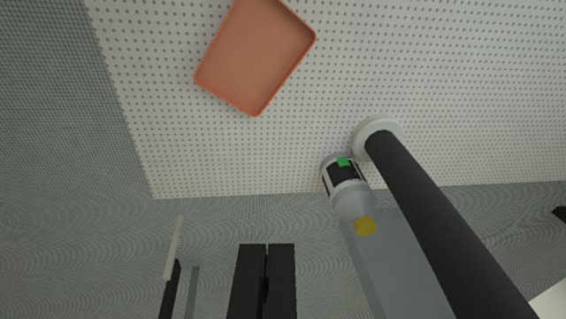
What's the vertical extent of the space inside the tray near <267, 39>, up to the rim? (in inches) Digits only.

0.6

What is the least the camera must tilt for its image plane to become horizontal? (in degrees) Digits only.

39

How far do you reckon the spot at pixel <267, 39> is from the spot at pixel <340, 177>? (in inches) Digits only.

9.1

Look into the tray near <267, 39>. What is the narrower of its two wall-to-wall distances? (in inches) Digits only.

3.9

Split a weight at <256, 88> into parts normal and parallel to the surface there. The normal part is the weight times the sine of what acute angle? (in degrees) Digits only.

90

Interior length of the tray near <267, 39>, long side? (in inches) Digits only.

5.4

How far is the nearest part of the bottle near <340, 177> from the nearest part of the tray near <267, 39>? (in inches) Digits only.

6.1

